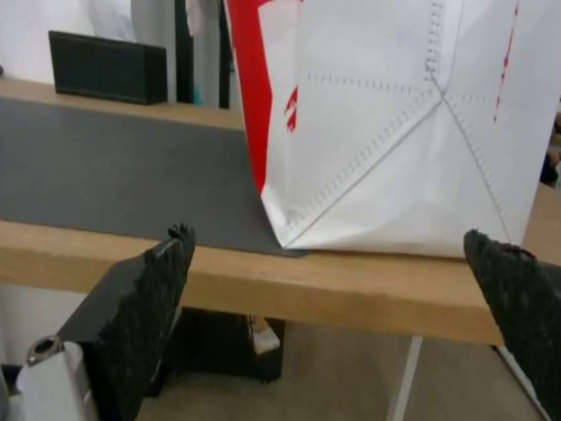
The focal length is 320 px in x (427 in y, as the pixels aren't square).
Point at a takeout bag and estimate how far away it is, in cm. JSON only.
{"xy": [399, 116], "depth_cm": 20.9}
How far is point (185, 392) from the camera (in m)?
1.138
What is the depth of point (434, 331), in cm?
20.9
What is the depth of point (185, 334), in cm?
125.4
